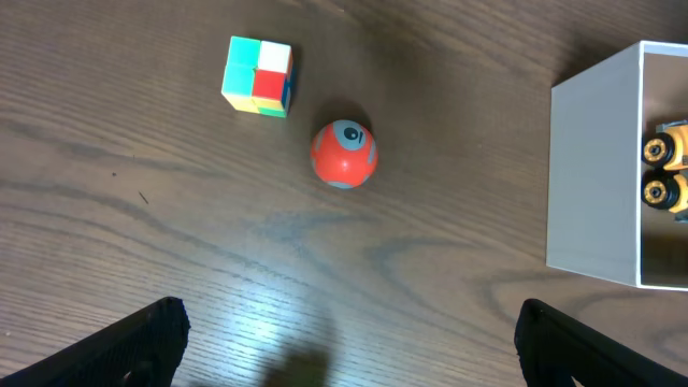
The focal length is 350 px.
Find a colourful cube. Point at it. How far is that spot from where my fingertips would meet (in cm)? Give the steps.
Where the fingertips would meet: pixel (342, 317), depth ≈ 9.5 cm
Colourful cube: pixel (256, 84), depth ≈ 28.5 cm
Ahead = object depth − fingertip depth = 28.5 − 9.5 = 19.0 cm
Right of the fingertips ≈ -7.3 cm
Down from the fingertips ≈ -12.3 cm
Total distance = √(ahead² + right² + down²) = √(19.0² + (-7.3)² + (-12.3)²) = 23.8 cm
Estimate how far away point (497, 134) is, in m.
0.35
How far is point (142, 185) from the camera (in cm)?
32.1
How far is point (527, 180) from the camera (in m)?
0.35
